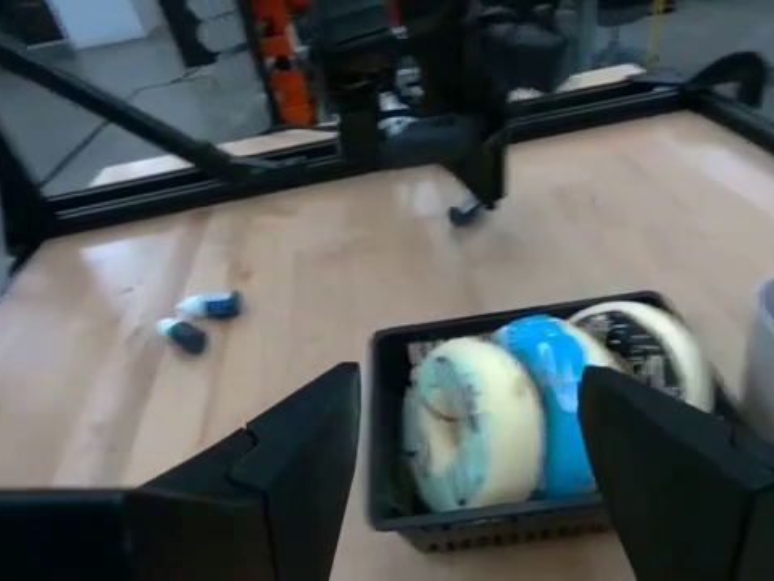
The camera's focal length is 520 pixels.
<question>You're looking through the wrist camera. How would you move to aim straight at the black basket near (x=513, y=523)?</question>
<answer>2.6 centimetres to the right, then 9.8 centimetres down</answer>
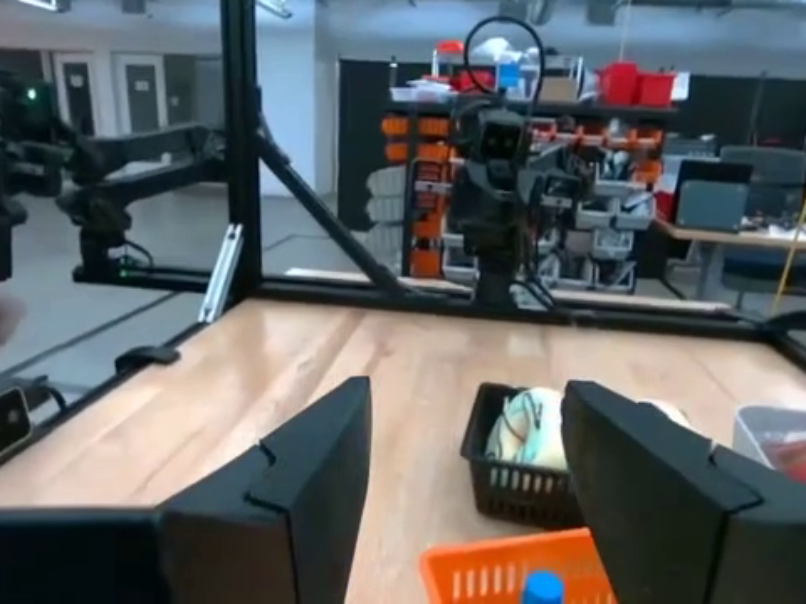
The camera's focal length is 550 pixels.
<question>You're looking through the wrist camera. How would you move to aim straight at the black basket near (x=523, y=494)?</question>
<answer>5.6 centimetres to the right, then 16.8 centimetres down</answer>
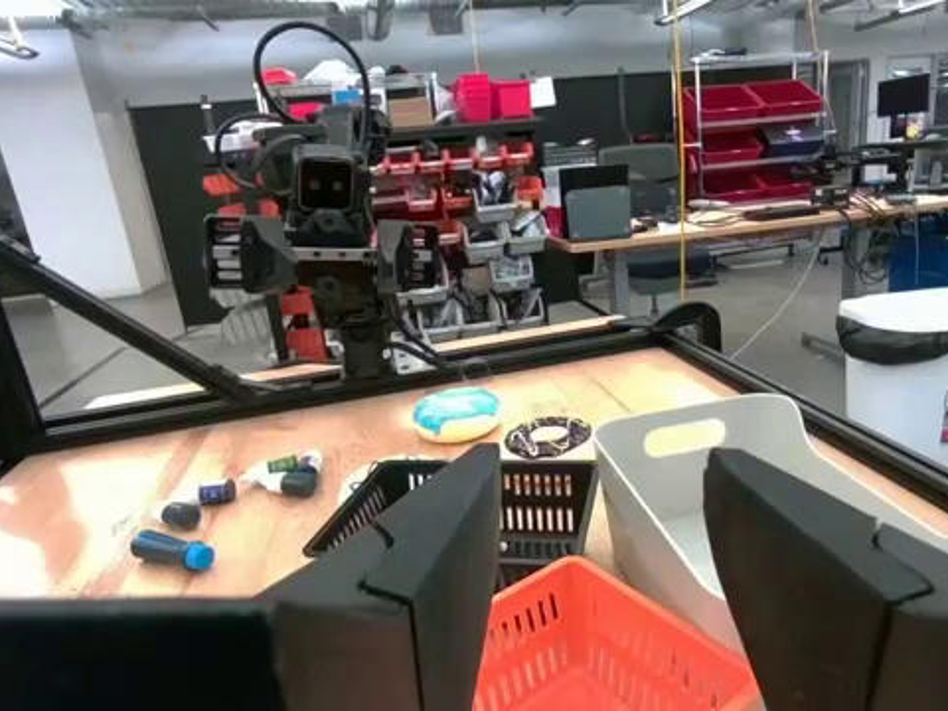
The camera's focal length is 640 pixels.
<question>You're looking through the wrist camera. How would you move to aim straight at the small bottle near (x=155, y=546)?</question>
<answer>27.2 centimetres to the left, then 21.3 centimetres down</answer>
